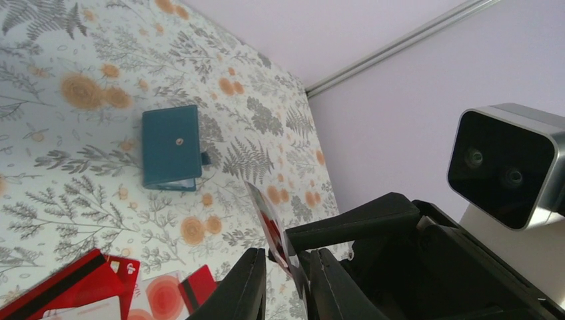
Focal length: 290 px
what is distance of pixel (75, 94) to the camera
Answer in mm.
332 millimeters
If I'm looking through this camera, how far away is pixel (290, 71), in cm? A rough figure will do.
87 centimeters
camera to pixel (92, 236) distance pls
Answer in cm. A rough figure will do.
30 centimeters
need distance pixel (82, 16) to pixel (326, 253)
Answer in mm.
453 millimeters
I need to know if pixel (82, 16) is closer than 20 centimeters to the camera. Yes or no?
No
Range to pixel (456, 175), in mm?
142 millimeters
